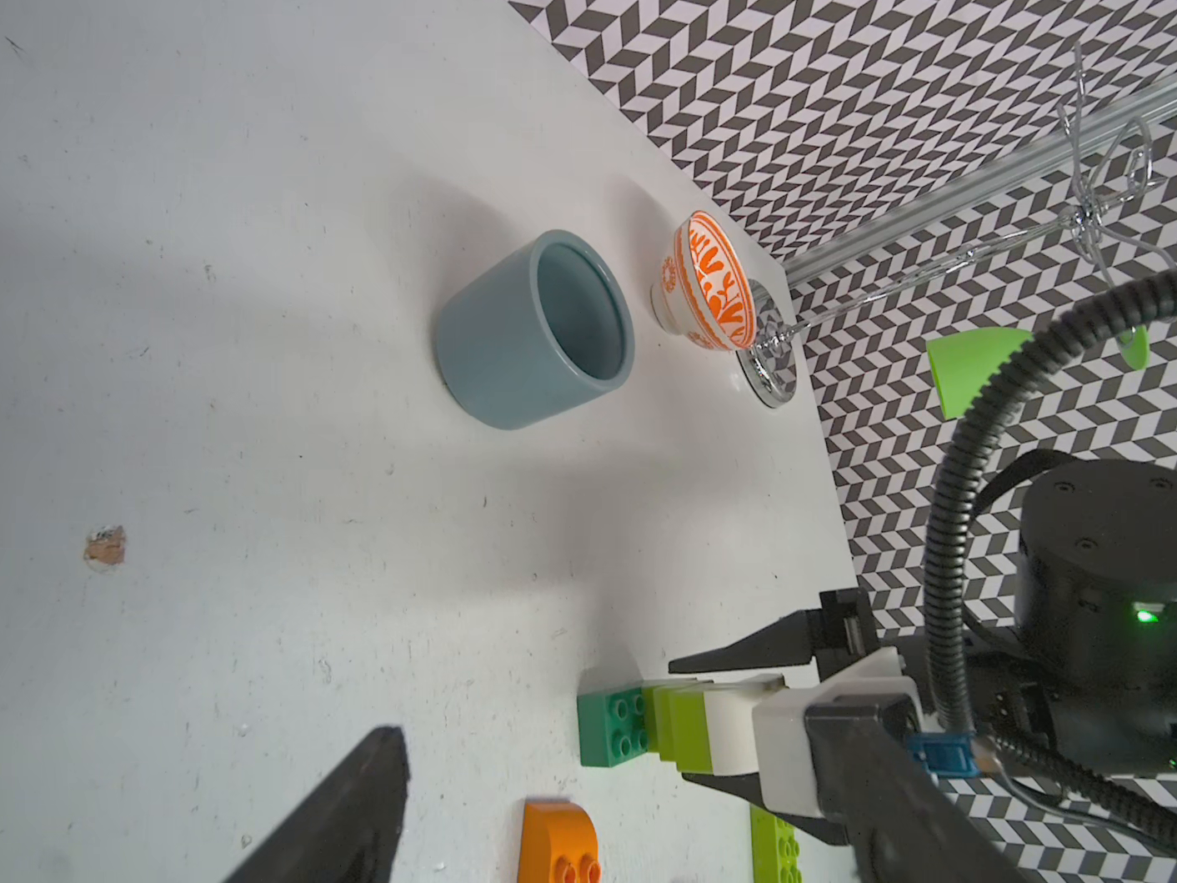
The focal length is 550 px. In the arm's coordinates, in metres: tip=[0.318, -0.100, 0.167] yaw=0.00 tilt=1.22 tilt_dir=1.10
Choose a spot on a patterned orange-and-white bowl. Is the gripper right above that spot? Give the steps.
Patterned orange-and-white bowl: at (701, 301)
Spot straight below the gripper: (232, 751)
Gap right in the image ≈ 0.229 m
Gap up in the image ≈ 0.291 m
Image right, in the arm's axes = (cos(yaw), sin(yaw)) = (cos(0.00), sin(0.00)) = (1.000, 0.000)
Image up, in the arm's axes = (-sin(yaw), cos(yaw)) = (0.000, 1.000)
Move = gap right * image right + gap up * image up = 0.229 * (1.000, 0.000) + 0.291 * (0.000, 1.000) = (0.229, 0.291) m
Goal = tip + move = (0.318, -0.100) + (0.229, 0.291) = (0.547, 0.191) m
Length of the move = sqrt(0.229^2 + 0.291^2) = 0.370 m
Lined up (within 0.02 m)? 0.370 >= 0.02, so no
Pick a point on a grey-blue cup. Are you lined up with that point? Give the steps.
Grey-blue cup: at (534, 328)
Spot straight below the gripper: (232, 751)
Gap right in the image ≈ 0.049 m
Gap up in the image ≈ 0.151 m
Image right, in the arm's axes = (cos(yaw), sin(yaw)) = (cos(0.00), sin(0.00)) = (1.000, 0.000)
Image up, in the arm's axes = (-sin(yaw), cos(yaw)) = (0.000, 1.000)
Move = gap right * image right + gap up * image up = 0.049 * (1.000, 0.000) + 0.151 * (0.000, 1.000) = (0.049, 0.151) m
Goal = tip + move = (0.318, -0.100) + (0.049, 0.151) = (0.367, 0.051) m
Length of the move = sqrt(0.049^2 + 0.151^2) = 0.159 m
Lined up (within 0.02 m)? 0.159 >= 0.02, so no
